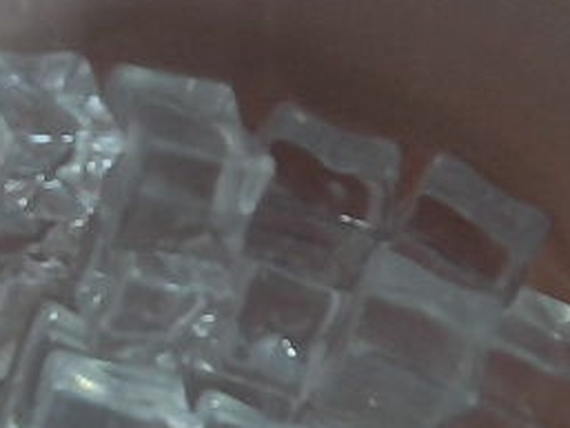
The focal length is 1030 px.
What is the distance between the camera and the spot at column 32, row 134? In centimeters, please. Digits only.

15.0

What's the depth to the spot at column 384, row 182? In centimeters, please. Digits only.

17.0

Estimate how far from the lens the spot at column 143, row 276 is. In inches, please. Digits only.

6.2

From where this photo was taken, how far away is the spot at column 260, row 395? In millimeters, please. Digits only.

158

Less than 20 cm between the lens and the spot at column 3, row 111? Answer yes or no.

Yes

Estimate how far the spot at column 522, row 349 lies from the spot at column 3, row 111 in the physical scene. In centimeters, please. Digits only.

9.0

